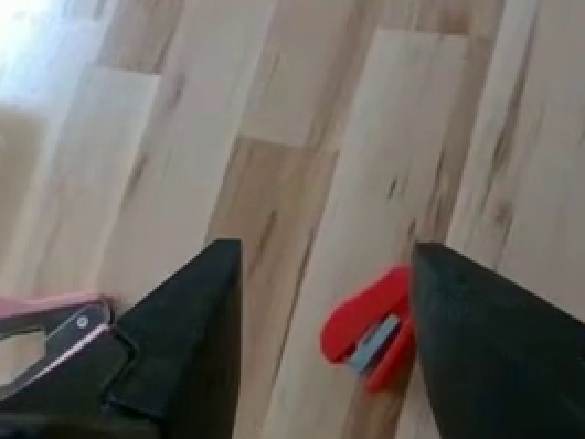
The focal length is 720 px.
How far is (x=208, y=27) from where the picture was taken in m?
0.292

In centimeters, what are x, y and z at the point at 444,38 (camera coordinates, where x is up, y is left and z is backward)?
(6.4, -5.3, -24.9)

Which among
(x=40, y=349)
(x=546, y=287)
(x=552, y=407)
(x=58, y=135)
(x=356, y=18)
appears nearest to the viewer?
(x=552, y=407)

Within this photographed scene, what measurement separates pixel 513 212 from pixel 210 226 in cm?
11.0

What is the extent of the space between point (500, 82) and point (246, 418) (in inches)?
5.62

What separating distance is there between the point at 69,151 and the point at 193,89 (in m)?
0.065

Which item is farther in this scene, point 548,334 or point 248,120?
point 248,120

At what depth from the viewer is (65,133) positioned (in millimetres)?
313

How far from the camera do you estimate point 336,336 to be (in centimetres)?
22.7

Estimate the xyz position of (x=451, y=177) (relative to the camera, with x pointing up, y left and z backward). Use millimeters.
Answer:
(14, -52, -239)

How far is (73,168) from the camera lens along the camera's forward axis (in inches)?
12.06

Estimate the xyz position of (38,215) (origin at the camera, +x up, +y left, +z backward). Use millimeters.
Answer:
(2, 111, -309)

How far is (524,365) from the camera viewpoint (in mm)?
72

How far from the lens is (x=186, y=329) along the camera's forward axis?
76mm

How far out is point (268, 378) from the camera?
0.251m

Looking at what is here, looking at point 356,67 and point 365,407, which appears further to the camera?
point 356,67

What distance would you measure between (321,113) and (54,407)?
0.212 m

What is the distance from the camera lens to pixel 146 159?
0.291 metres

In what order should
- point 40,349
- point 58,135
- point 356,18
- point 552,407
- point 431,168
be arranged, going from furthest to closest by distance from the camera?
point 58,135, point 40,349, point 356,18, point 431,168, point 552,407

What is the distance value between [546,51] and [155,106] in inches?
6.04

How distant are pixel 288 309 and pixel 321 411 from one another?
3.5 cm

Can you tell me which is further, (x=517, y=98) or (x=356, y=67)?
(x=356, y=67)

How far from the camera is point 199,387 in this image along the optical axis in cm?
7.5
